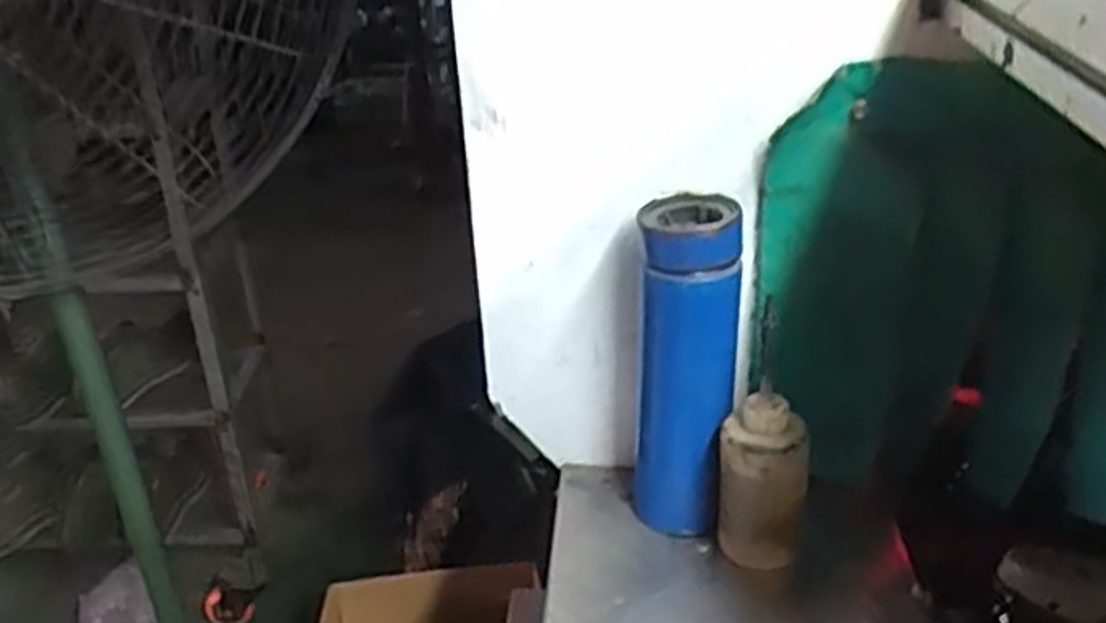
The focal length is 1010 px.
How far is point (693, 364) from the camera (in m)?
0.623
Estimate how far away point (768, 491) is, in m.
0.611
